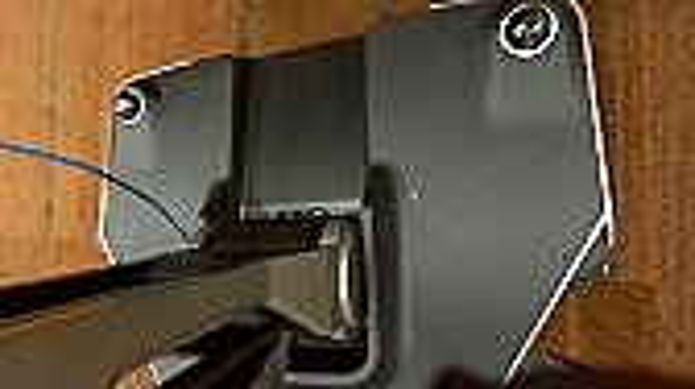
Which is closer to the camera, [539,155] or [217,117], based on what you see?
[539,155]

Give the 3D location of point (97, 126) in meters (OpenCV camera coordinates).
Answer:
(-0.639, -0.175, 0.957)

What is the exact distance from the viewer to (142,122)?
1.800 ft

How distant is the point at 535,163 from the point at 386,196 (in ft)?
0.499

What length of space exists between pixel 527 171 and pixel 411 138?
4.79 inches

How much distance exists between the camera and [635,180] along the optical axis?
58.3cm

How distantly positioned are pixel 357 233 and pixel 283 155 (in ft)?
0.591

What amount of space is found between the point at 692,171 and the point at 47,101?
1.435m

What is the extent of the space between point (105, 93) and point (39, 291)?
0.945 metres

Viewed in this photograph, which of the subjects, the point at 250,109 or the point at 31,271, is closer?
the point at 250,109

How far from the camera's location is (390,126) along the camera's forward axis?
419mm

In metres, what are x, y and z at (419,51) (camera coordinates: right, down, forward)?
(0.082, -0.160, 0.419)

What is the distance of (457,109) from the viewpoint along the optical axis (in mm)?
401

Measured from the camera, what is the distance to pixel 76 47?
99.1 cm

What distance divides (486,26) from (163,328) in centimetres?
40.3

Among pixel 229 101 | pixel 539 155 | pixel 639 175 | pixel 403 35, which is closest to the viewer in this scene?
pixel 539 155

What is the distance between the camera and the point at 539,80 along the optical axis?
1.240 feet

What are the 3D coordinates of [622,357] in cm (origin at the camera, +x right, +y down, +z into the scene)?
(42.9, 25.5, 58.0)

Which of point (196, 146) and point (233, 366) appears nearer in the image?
point (233, 366)

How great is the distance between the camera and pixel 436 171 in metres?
0.398

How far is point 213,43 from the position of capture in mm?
841

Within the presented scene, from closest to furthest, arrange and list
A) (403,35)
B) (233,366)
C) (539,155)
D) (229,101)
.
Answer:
(233,366), (539,155), (403,35), (229,101)

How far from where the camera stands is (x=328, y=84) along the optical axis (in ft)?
1.591
